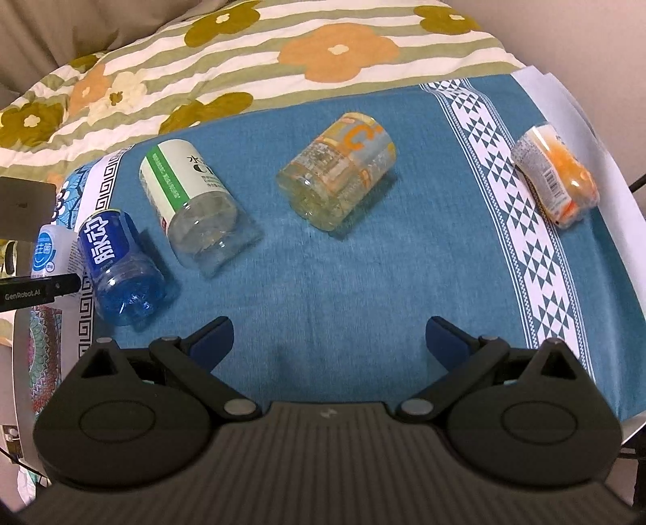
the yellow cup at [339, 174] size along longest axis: 9.4 cm.
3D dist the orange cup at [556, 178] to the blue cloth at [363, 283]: 18.8 cm.
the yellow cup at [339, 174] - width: 5.7 cm.
